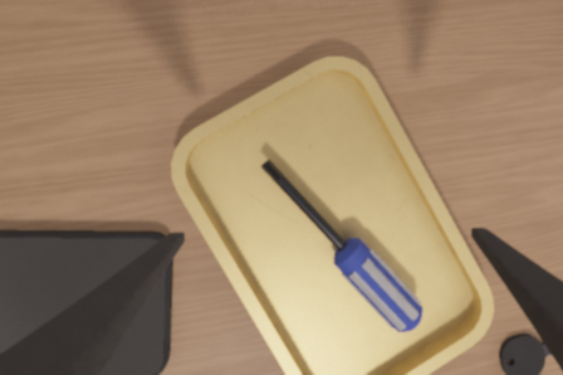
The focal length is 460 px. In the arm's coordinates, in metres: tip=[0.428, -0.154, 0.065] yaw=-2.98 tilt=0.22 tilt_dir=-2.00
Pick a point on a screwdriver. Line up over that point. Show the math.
Screwdriver: pixel (360, 266)
Where the gripper would land: (308, 198)
Offset right in the image ~ 0.022 m
Offset up in the image ~ -0.029 m
Image right, in the arm's axes = (cos(yaw), sin(yaw)) = (cos(-2.98), sin(-2.98)) = (-0.987, -0.161)
Image up, in the arm's axes = (-sin(yaw), cos(yaw)) = (0.161, -0.987)
Move = offset right * image right + offset up * image up = 0.022 * (-0.987, -0.161) + (-0.029) * (0.161, -0.987) = (-0.026, 0.025) m
Target = tip + move = (0.428, -0.154) + (-0.026, 0.025) = (0.402, -0.129) m
Length of the move = sqrt((-0.026)**2 + 0.025**2) = 0.036 m
Lined up before the move (within 0.02 m)? 0.036 >= 0.02, so no
